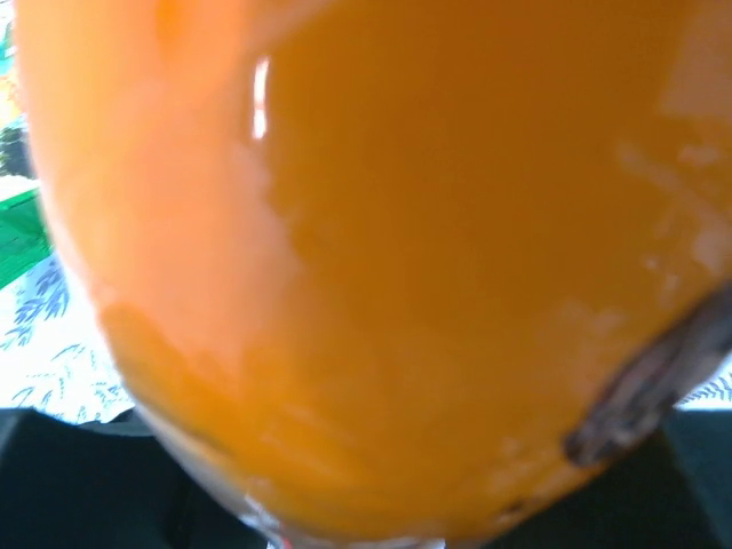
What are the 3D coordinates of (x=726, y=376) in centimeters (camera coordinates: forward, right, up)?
(26.5, 22.1, -5.9)

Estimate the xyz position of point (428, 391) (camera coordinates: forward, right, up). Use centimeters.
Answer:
(5.4, 0.9, -1.3)

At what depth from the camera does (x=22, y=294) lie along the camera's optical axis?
0.346 metres

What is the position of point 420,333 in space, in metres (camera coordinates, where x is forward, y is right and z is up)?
(0.052, 0.007, -0.006)

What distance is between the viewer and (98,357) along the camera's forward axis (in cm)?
32.6

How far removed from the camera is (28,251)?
0.271 meters

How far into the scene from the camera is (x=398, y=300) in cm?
5.1

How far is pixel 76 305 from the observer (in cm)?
33.6

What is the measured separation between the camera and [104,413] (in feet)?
1.041

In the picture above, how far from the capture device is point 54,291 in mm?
342

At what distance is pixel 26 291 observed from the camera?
0.345 meters

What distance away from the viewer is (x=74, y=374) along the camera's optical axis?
0.327 meters
